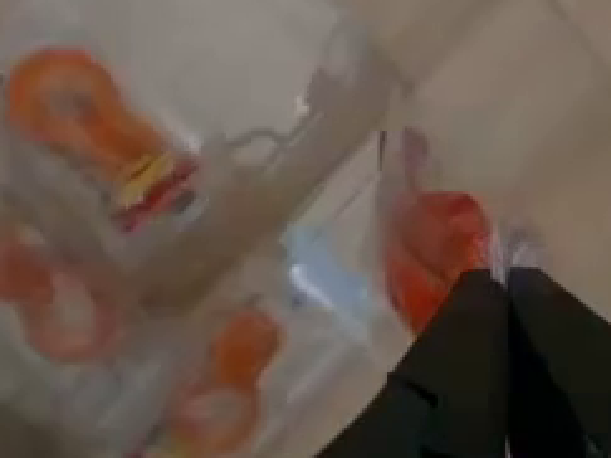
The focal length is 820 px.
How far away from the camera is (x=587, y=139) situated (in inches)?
10.74

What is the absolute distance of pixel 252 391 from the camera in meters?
0.252

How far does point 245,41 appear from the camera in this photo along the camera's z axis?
0.238 meters

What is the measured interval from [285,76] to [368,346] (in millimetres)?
88

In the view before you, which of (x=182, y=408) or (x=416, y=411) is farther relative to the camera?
(x=182, y=408)

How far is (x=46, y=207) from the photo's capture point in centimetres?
22.8

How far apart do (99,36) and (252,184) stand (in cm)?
5.9

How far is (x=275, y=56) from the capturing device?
0.241 meters

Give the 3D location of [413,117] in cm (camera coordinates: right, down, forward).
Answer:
(3.5, -3.6, 25.5)

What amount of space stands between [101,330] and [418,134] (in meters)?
0.110

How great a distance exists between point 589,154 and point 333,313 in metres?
0.105

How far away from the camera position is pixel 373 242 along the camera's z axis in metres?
0.256

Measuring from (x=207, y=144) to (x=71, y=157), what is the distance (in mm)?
37

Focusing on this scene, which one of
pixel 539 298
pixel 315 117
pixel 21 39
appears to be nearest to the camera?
pixel 539 298

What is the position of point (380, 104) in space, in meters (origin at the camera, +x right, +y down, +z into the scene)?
(0.024, -0.039, 0.252)

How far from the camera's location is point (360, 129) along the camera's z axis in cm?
25.1

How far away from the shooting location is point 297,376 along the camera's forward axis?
0.837 ft

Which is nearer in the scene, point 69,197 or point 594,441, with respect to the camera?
point 594,441

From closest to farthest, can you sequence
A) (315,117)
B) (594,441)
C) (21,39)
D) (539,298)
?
(594,441) < (539,298) < (21,39) < (315,117)

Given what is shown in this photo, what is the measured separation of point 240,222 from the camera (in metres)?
0.245

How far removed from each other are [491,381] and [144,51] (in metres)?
0.181

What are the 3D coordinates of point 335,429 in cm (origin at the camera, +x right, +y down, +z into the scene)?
(1.0, 6.2, 26.0)
